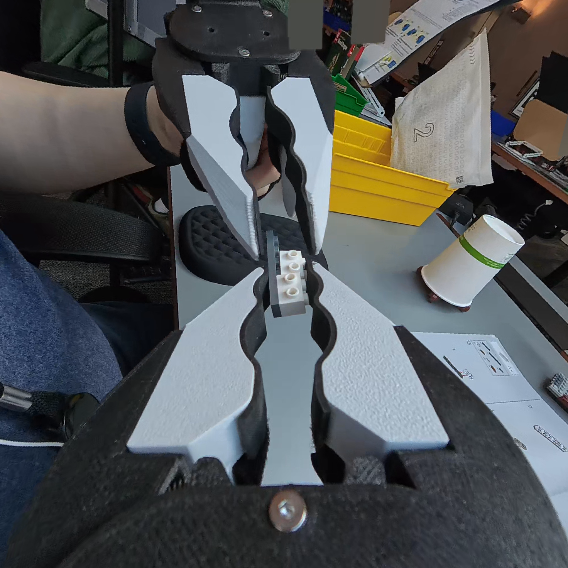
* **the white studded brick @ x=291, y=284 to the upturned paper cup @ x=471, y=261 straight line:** 37.9 centimetres
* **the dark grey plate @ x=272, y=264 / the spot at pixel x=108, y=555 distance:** 10.1 centimetres
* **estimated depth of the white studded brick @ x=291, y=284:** 12.5 centimetres
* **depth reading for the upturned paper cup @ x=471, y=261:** 41.0 centimetres
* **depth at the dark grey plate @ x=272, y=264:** 13.1 centimetres
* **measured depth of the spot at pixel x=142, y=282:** 117.2 centimetres
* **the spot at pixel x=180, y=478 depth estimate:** 6.1 centimetres
